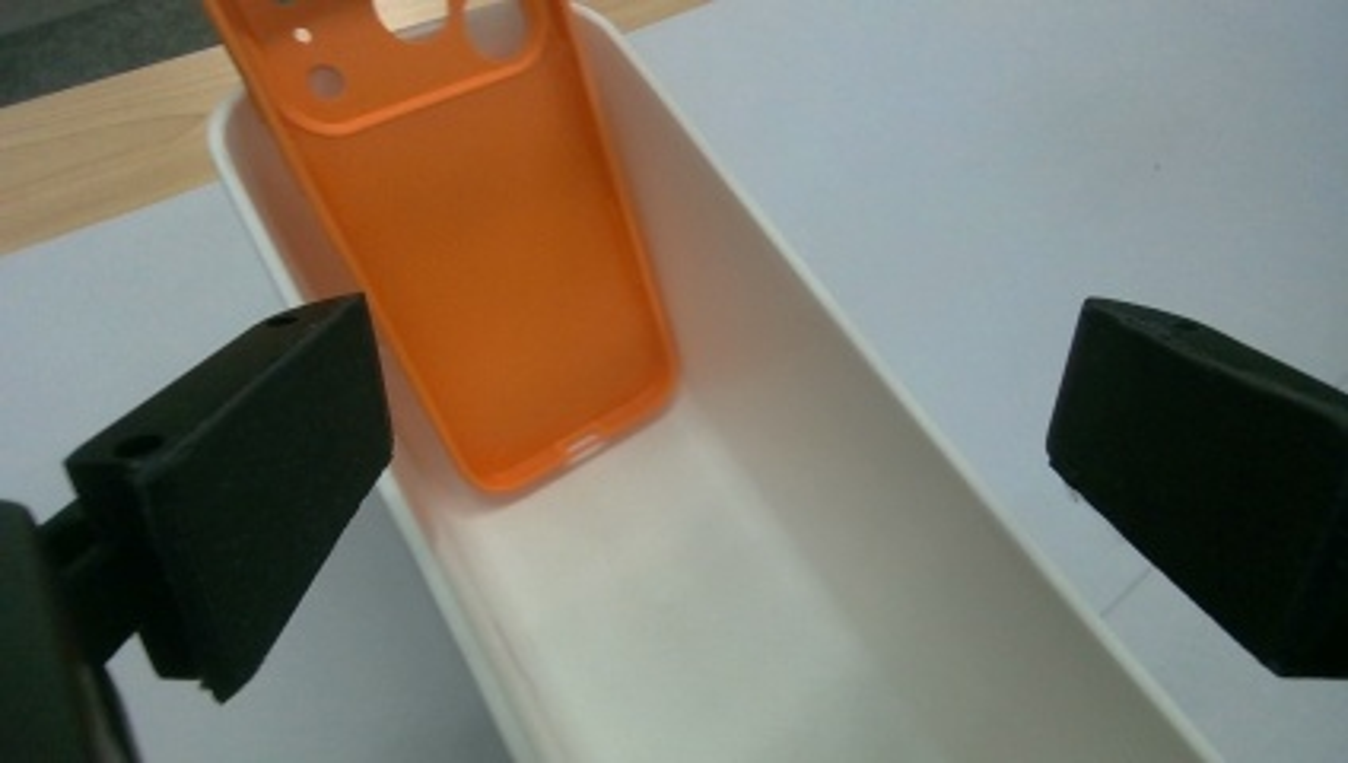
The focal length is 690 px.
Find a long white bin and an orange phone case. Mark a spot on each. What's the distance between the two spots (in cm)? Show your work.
Long white bin: at (828, 526), depth: about 19.5 cm
Orange phone case: at (462, 240), depth: about 17.9 cm
Offset across the image: about 12.5 cm
Depth offset = 19.5 - 17.9 = 1.6 cm
Straight-line distance = sqrt(offset across the image^2 + depth offset^2) = sqrt(12.5^2 + 1.6^2) = 12.6 cm
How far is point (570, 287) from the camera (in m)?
0.199
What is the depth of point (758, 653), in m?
0.199
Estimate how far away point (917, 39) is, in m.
0.338
